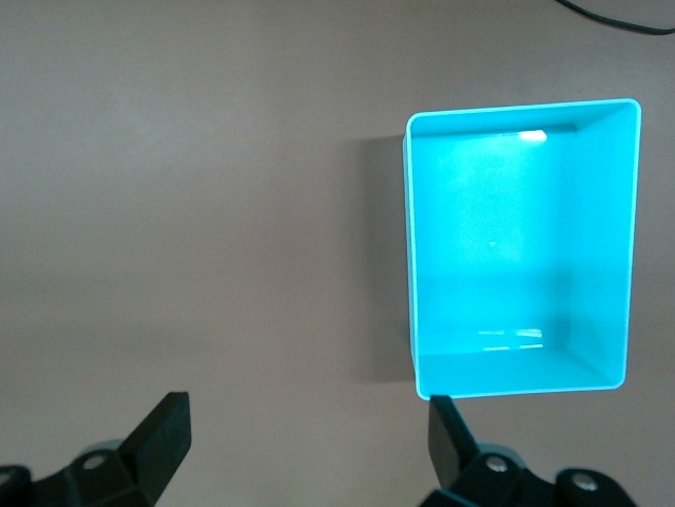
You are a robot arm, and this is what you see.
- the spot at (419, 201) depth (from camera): 0.533 metres
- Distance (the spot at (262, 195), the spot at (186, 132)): 0.125 metres
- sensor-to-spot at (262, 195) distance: 0.535 metres
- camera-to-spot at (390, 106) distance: 0.514 metres
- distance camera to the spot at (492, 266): 0.545 metres
